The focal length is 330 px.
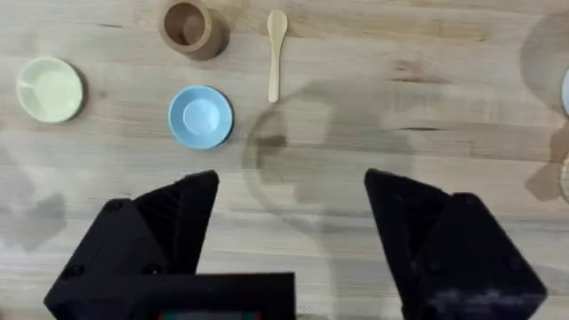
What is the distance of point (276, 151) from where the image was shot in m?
0.418

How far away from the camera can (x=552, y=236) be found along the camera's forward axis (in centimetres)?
43.5

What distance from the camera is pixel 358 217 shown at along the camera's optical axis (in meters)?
0.431

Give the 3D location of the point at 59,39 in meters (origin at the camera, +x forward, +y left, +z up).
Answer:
(0.399, 0.281, 0.143)

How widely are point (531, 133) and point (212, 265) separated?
451mm

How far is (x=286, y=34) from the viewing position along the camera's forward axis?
399 millimetres

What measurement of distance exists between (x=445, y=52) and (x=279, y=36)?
0.679ft

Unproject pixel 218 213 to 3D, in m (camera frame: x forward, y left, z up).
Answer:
(0.428, 0.092, -0.077)

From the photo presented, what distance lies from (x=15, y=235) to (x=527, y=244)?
2.242ft

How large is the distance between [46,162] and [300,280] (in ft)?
1.199

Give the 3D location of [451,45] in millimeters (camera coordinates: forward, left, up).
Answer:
(402, -201, 136)

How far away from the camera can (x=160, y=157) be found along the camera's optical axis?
41.8cm

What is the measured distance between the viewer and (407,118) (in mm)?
413

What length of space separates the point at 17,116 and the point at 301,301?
1.447 ft

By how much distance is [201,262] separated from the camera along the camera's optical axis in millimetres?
437

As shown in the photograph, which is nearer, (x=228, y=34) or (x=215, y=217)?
(x=228, y=34)

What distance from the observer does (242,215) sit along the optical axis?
1.407 feet

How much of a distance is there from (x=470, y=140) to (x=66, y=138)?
0.518 metres

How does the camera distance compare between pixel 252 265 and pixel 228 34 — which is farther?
pixel 252 265

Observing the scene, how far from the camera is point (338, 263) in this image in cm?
43.9

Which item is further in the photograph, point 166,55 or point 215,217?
point 215,217
